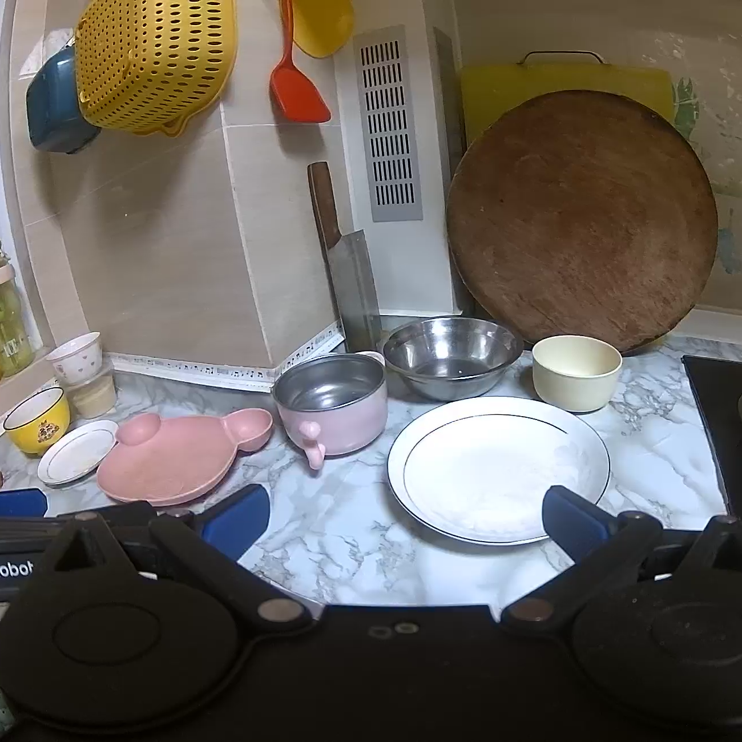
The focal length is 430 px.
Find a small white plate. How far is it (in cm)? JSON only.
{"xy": [85, 447], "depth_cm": 50.8}
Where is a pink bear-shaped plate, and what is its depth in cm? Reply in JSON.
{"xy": [161, 462], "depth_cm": 45.4}
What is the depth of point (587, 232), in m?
0.50
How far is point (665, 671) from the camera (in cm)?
3.8
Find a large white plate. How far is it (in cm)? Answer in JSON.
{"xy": [472, 467], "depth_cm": 40.6}
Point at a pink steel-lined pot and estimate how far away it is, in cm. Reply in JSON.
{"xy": [307, 398], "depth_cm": 49.1}
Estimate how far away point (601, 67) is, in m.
0.44
